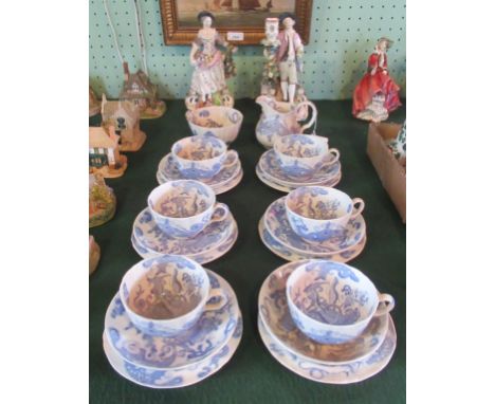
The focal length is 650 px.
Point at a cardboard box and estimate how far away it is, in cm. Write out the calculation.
Position in the image: (387, 164)
Edges: (376, 124), (404, 222)
Size in the image = sqrt((404 - 376)^2 + (222 - 124)^2) = 102 px
True size ≈ 16.9 cm
Distance = focal length * true size / size in the image = 650 * 16.9 / 102 = 107.7 cm
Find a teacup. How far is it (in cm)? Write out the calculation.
Position in the image: (167, 294)
Edges: (120, 296), (223, 293)
Size in the image = sqrt((223 - 120)^2 + (296 - 293)^2) = 103 px
True size ≈ 13.3 cm
Distance = focal length * true size / size in the image = 650 * 13.3 / 103 = 83.9 cm
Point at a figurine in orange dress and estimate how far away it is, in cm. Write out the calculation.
Position in the image: (377, 88)
Edges: (371, 120), (384, 38)
Size in the image = sqrt((384 - 371)^2 + (120 - 38)^2) = 83 px
True size ≈ 16.2 cm
Distance = focal length * true size / size in the image = 650 * 16.2 / 83 = 126.9 cm
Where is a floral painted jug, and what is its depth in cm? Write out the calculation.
Position in the image: (281, 118)
Edges: (256, 126), (315, 109)
Size in the image = sqrt((315 - 256)^2 + (126 - 109)^2) = 61 px
True size ≈ 10.9 cm
Distance = focal length * true size / size in the image = 650 * 10.9 / 61 = 116.1 cm
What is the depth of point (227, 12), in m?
1.26
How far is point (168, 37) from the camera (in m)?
1.29
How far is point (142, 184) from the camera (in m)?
1.09
